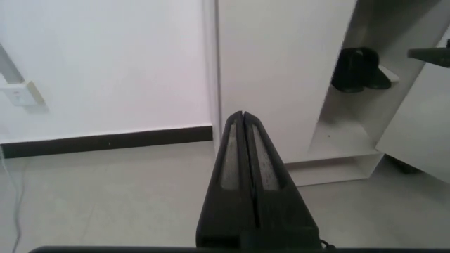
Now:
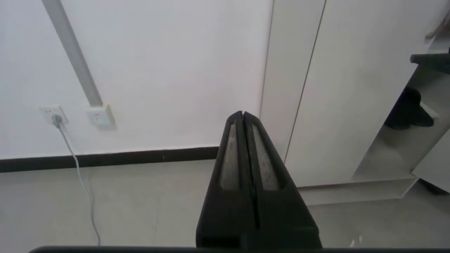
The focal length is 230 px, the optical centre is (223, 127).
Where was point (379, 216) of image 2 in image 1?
[344, 199]
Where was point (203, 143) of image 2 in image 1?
[148, 125]
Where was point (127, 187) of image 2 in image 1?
[63, 177]
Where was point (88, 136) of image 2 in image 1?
[15, 121]
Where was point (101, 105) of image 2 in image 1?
[21, 81]
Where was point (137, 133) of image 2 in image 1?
[70, 115]
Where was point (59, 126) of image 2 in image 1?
out of view
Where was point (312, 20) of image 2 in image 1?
out of view
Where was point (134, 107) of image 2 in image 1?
[60, 84]
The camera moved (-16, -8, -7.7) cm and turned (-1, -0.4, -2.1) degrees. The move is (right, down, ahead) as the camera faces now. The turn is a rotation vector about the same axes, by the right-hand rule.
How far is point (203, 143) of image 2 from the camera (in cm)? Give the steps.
Match in image 1: (148, 125)
Lens distortion: small
Corrected for the turn = (148, 125) rotated by (1, 0.4, 2.1) degrees = (150, 118)
Shift in x = 150 - 203 = -53 px
Pixels from centre = 150 - 223 = -73 px
Depth = (focal length * move right - pixels from centre * move ahead) / shift = (230 * (-16) - (-73) * (-7.7)) / (-53) = (-3680 - 562.1) / (-53) = -4242.1 / (-53) = 80.0 cm
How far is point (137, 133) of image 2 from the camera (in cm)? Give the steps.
Match in image 1: (70, 115)
Lens distortion: small
Corrected for the turn = (70, 115) rotated by (1, 0.4, 2.1) degrees = (73, 105)
Shift in x = 73 - 137 = -64 px
Pixels from centre = 73 - 223 = -150 px
Depth = (focal length * move right - pixels from centre * move ahead) / shift = (230 * (-16) - (-150) * (-7.7)) / (-64) = (-3680 - 1155) / (-64) = -4835 / (-64) = 75.5 cm
